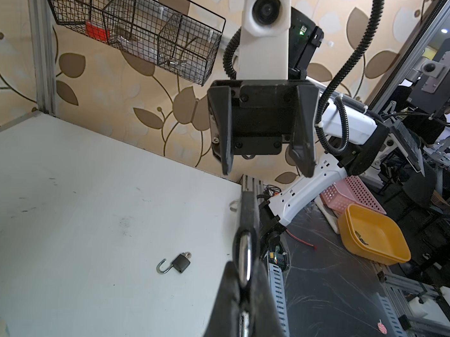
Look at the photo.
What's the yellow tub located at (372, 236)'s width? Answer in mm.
265 millimeters.
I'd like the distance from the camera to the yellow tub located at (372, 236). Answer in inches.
32.8 inches.
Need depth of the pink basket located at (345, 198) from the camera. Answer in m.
0.846 meters.
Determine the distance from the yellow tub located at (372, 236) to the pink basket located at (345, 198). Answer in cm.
17.3 centimeters.
